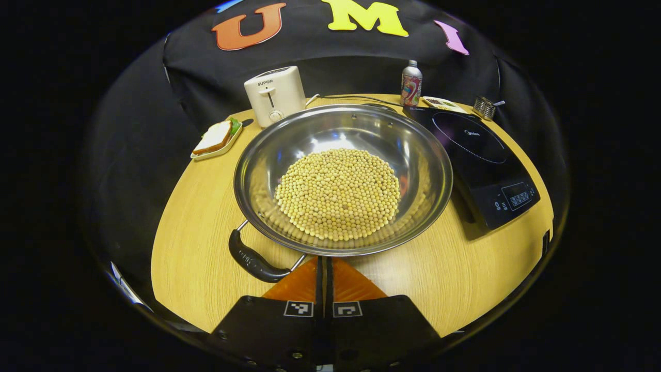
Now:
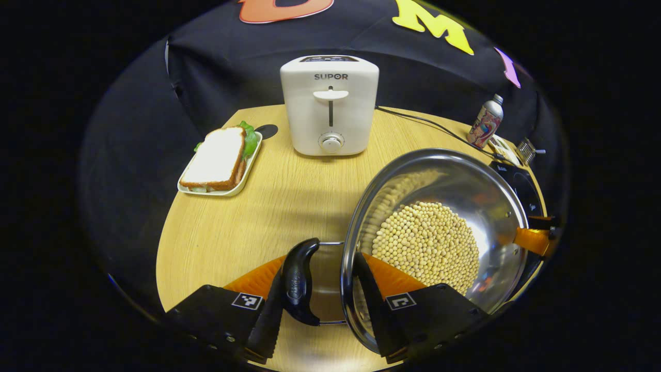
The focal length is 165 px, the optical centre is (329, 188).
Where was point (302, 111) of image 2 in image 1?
[258, 104]
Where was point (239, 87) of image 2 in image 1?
[228, 99]
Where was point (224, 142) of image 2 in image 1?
[219, 128]
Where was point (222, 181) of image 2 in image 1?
[218, 144]
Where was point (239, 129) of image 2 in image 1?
[228, 121]
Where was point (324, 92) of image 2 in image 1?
[264, 89]
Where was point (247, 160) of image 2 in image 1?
[232, 135]
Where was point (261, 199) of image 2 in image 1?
[238, 151]
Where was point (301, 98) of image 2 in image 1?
[255, 97]
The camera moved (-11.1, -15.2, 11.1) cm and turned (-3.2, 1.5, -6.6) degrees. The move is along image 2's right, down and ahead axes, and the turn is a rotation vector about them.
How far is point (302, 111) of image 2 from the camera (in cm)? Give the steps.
In image 1: (258, 104)
Lens distortion: too large to triangulate
Estimated depth ≈ 17.2 cm
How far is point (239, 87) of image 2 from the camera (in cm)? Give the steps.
In image 1: (228, 99)
Lens distortion: too large to triangulate
Estimated depth ≈ 34.2 cm
